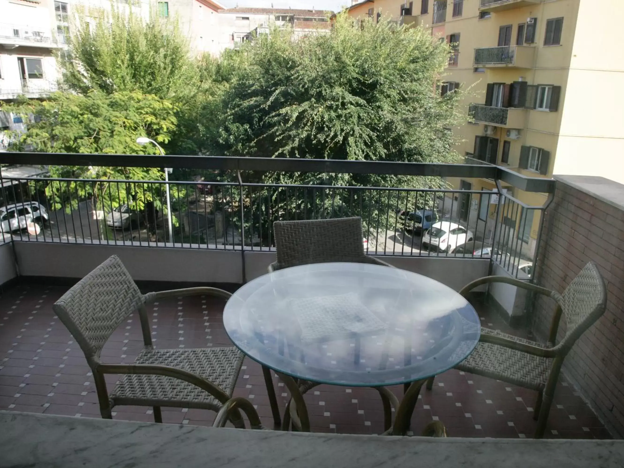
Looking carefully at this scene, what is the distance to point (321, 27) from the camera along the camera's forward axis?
44.3ft

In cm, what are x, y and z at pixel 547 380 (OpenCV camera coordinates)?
(105, 66, 198)

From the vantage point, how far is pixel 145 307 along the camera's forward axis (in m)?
2.61

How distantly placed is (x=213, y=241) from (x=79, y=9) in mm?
13238

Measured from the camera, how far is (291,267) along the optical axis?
2530 millimetres

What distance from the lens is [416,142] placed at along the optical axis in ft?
40.7

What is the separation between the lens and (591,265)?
205 cm

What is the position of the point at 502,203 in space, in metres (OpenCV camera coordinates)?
(1.53, -0.24, 3.55)

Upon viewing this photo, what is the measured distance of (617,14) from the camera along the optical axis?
38.6 ft

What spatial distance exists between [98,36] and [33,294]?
12.6 metres

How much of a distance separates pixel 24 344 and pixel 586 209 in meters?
3.75

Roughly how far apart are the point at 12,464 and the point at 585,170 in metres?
15.7

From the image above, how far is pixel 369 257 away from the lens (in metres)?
2.80

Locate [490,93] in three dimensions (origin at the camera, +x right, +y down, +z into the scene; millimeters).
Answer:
(6261, -4905, 15525)

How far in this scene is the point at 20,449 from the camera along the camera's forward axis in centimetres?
71

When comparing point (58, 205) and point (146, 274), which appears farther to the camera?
point (58, 205)

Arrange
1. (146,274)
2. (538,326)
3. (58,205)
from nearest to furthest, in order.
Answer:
(538,326) → (146,274) → (58,205)

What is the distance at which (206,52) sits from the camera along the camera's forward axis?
74.8ft

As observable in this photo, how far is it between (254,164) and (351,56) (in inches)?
368

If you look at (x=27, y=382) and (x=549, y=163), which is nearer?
(x=27, y=382)

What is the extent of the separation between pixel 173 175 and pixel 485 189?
1296 cm

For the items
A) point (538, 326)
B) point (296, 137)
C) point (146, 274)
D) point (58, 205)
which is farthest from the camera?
point (296, 137)

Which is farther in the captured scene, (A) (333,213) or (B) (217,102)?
(B) (217,102)
